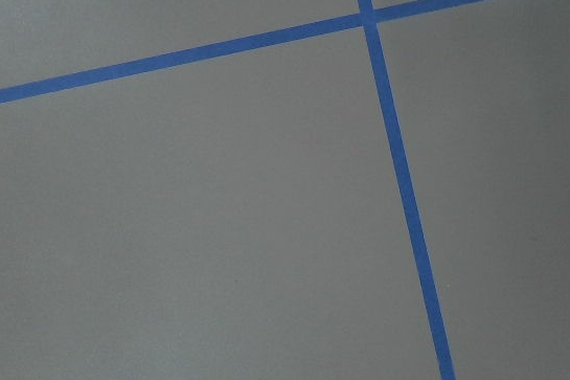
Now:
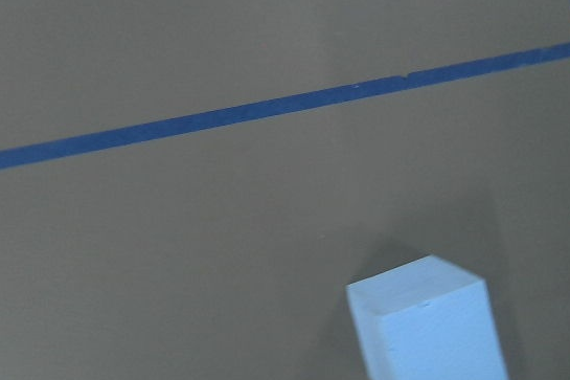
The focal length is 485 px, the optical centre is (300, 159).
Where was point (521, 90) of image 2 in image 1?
out of view
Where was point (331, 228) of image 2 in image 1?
out of view
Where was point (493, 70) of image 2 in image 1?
out of view
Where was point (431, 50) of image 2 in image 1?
out of view
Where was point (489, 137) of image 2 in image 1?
out of view
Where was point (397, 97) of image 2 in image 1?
out of view
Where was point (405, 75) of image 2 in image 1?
out of view
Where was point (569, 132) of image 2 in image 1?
out of view
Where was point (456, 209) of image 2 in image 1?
out of view
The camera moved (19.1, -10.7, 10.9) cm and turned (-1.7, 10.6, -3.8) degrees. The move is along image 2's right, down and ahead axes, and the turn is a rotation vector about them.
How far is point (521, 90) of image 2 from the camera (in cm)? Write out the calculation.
Same point in image 1: out of view, so can't triangulate
Depth ~ 31.7 cm
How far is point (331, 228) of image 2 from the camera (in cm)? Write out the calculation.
Same point in image 1: out of view, so can't triangulate
Depth ~ 29.3 cm
